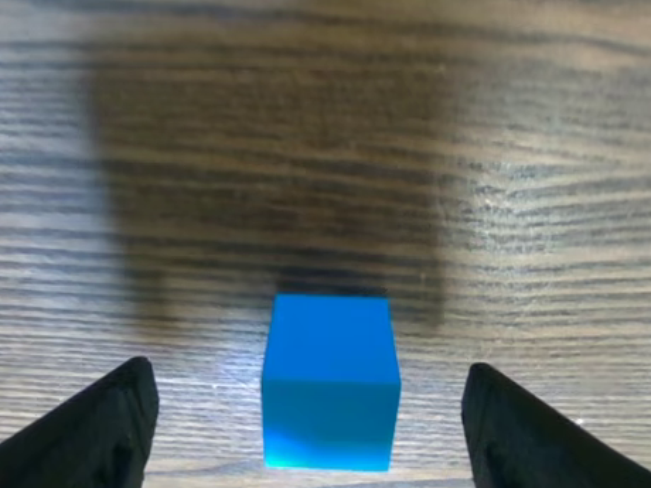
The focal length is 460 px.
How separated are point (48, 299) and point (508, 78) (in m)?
0.109

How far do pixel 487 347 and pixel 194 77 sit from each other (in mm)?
89

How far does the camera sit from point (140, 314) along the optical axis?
10.8 cm

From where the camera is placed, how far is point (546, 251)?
0.101 m

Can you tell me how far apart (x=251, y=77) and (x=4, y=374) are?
0.102 metres

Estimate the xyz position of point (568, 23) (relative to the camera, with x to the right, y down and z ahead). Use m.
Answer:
(0.042, -0.038, 0.081)

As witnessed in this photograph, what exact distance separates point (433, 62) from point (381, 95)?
1.1cm

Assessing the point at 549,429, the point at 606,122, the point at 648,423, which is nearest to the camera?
the point at 549,429

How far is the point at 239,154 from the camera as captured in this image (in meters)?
0.090

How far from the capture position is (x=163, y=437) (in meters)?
0.069

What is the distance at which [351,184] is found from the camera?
93mm

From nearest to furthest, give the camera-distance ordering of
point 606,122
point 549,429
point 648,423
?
1. point 549,429
2. point 606,122
3. point 648,423

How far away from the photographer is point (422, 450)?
0.089 meters

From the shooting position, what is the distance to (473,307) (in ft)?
0.352

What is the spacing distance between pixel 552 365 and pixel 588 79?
6.7 cm

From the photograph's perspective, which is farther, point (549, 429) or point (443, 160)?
point (443, 160)

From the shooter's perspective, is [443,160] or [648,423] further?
[648,423]

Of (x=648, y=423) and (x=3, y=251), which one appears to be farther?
(x=648, y=423)

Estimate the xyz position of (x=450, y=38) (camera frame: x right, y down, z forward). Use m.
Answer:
(0.022, -0.036, 0.081)

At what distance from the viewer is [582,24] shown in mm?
81

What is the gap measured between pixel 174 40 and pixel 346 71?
0.101 feet

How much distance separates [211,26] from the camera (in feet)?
0.260

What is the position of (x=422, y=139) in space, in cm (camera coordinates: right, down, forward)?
(1.8, -2.0, 8.9)
